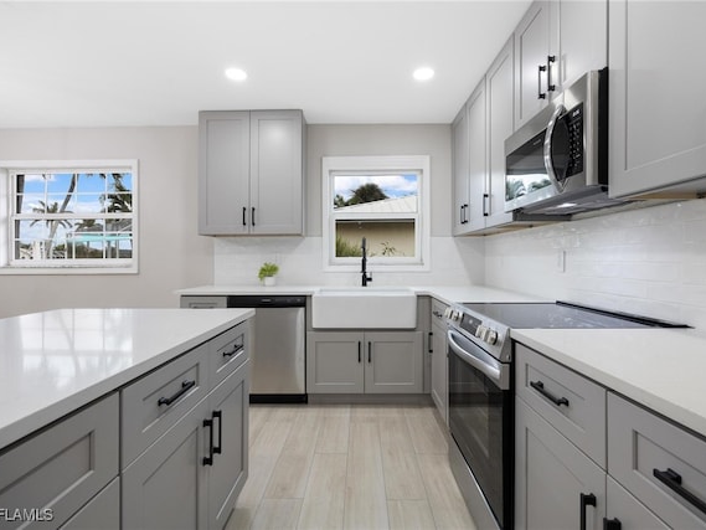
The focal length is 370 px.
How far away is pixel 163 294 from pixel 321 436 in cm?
226

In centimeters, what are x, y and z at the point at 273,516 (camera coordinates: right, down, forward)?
(-36, 116, 174)

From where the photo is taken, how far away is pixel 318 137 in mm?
3654

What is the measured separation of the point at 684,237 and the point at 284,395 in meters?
2.74

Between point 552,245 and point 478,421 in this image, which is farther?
point 552,245

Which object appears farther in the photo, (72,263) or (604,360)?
(72,263)

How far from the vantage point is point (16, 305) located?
152 inches

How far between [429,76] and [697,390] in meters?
2.56

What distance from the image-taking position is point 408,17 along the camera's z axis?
6.77 ft

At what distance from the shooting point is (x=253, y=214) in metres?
3.32

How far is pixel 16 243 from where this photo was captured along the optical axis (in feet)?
13.0

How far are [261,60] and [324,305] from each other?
1806mm

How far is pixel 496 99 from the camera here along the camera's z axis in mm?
2329

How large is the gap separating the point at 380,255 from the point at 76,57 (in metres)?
2.73

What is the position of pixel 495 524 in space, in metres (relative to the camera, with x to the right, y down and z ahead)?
(0.53, 0.96, 1.36)

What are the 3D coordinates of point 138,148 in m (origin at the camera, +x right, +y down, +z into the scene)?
(-2.12, -1.15, 3.77)

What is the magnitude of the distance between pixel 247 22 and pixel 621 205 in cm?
214

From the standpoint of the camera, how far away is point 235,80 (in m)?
2.79

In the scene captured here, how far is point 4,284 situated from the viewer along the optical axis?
3853mm

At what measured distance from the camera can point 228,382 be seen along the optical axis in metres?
1.55

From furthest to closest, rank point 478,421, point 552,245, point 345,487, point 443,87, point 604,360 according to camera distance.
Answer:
point 443,87 → point 552,245 → point 345,487 → point 478,421 → point 604,360

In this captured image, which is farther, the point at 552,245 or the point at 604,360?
the point at 552,245

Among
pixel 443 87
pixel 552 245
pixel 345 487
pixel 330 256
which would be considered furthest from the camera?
pixel 330 256
